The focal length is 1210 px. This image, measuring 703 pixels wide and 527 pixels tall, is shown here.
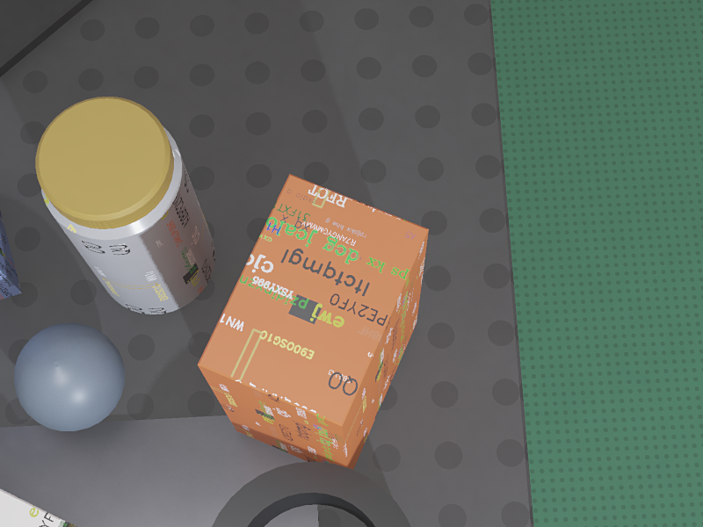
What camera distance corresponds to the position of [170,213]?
56.1 centimetres

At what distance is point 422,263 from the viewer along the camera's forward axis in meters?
0.557

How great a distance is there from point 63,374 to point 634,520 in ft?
3.323

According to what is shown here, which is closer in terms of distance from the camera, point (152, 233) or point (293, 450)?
point (152, 233)

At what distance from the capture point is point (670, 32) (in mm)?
1663

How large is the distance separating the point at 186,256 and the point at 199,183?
0.310 ft

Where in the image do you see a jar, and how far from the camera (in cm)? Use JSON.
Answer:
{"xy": [126, 203], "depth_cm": 53.5}

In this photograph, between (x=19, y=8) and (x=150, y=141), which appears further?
(x=19, y=8)

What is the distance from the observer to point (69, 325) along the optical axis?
626mm

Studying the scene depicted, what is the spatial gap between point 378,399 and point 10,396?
0.205 meters

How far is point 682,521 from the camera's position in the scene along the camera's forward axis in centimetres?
145.7

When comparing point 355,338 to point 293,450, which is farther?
point 293,450

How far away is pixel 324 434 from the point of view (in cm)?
53.5

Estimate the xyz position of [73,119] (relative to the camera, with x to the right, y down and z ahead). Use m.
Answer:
(-0.126, -0.065, 0.548)

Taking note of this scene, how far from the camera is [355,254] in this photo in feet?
1.703

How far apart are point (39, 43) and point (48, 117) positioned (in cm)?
4.8

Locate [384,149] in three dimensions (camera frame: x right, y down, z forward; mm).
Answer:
(19, -66, 705)

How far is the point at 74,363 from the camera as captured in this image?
60.8 cm
